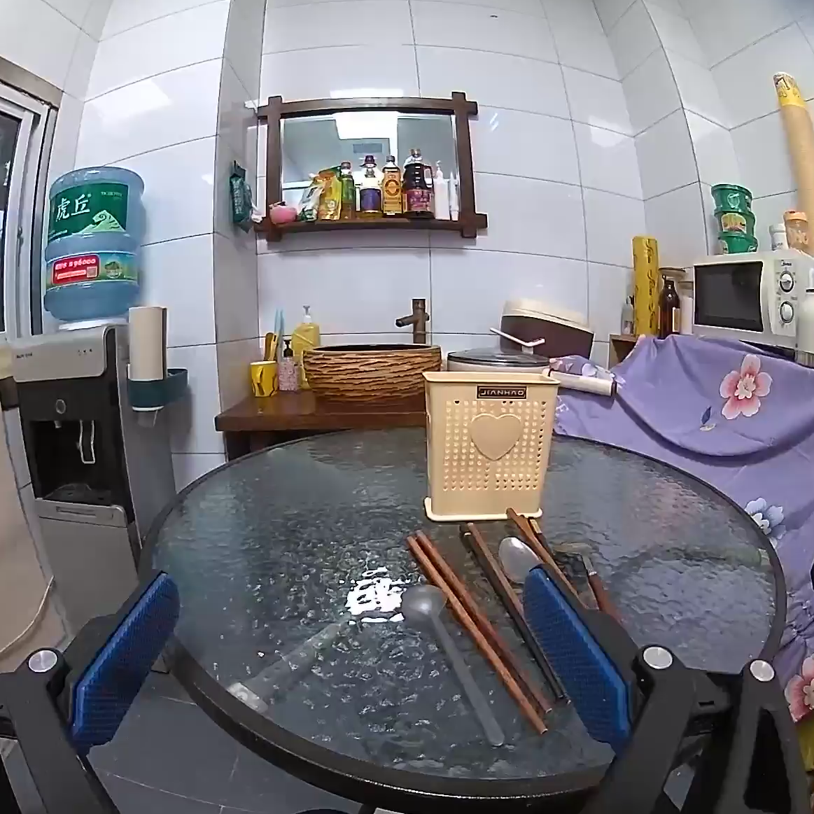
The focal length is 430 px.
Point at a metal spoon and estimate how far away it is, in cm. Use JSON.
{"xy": [420, 605], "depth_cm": 31.8}
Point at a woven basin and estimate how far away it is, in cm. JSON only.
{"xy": [339, 372], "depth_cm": 105.5}
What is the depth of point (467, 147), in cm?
118.8
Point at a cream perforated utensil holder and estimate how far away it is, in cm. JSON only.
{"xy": [490, 425], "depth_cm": 42.4}
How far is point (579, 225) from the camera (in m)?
1.260
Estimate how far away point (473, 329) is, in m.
1.400
